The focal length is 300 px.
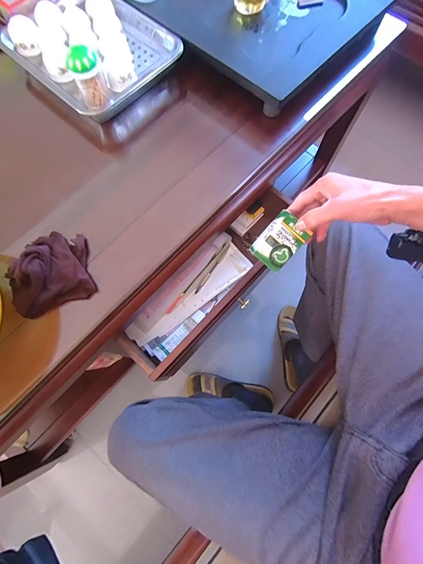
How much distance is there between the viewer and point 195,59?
0.569 meters

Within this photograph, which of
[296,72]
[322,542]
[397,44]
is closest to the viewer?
[322,542]

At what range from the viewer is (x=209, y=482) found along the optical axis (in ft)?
1.288

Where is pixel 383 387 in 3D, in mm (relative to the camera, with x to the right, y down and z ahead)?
(247, 151, 423)

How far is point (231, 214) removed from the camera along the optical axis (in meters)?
0.637

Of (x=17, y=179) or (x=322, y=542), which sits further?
(x=17, y=179)

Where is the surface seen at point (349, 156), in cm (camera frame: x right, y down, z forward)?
(57.0, -51.8, 121.8)

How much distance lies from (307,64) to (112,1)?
0.405 m

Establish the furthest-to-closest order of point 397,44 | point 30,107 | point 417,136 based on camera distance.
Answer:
point 417,136 > point 397,44 > point 30,107

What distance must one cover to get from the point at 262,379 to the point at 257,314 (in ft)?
0.907

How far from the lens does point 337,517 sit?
360 millimetres

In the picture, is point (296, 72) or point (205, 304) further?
point (205, 304)

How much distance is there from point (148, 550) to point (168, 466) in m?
0.808

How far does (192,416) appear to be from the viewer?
1.556 ft

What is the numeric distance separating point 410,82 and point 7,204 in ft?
4.286

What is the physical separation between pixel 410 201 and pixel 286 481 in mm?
383

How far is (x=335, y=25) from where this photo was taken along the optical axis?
1.798ft

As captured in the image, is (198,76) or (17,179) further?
(17,179)

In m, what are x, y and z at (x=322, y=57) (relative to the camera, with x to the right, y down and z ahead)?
(0.195, -0.395, 0.520)

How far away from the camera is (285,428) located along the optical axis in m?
0.456

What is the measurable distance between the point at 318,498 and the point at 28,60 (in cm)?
85.7

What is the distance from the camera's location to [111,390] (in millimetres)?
968

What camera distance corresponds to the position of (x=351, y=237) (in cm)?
52.7
